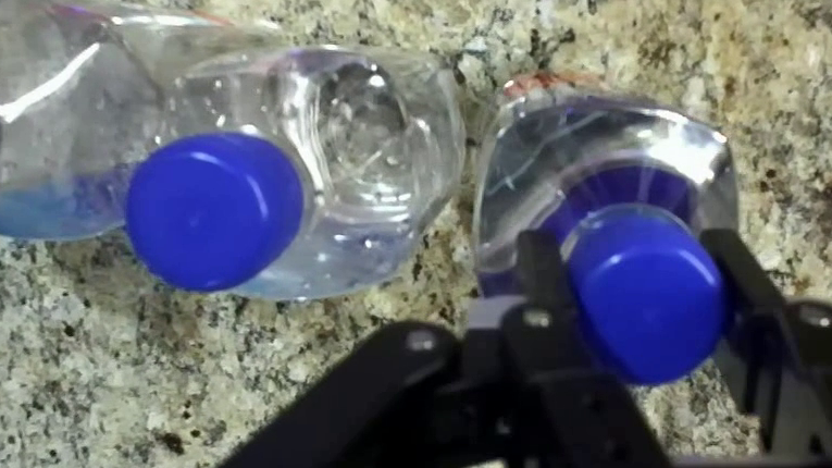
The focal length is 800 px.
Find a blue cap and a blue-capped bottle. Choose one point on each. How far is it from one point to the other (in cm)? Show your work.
Blue cap: pixel (218, 183), depth ≈ 14.7 cm
Blue-capped bottle: pixel (604, 169), depth ≈ 18.0 cm
Offset across the image ≈ 7.6 cm
Depth offset = 18.0 − 14.7 = 3.3 cm
Total distance = √(offset across the image² + depth offset²) = √(7.6² + 3.3²) = 8.3 cm
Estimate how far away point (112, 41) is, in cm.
19.7
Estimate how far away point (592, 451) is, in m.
0.090
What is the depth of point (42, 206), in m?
0.192
